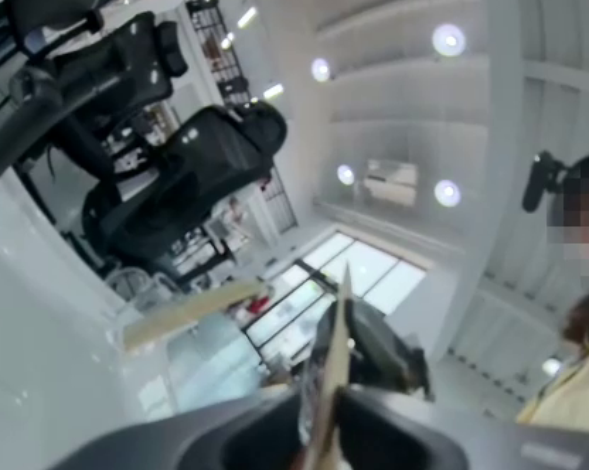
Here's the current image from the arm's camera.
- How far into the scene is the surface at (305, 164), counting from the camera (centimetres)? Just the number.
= 644.2
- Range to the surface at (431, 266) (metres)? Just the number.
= 4.307
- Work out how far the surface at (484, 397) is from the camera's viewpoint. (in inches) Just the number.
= 73.2
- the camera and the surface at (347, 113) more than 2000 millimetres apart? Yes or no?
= Yes
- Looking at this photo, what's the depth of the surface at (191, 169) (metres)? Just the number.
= 0.786
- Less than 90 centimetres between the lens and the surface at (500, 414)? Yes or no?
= No
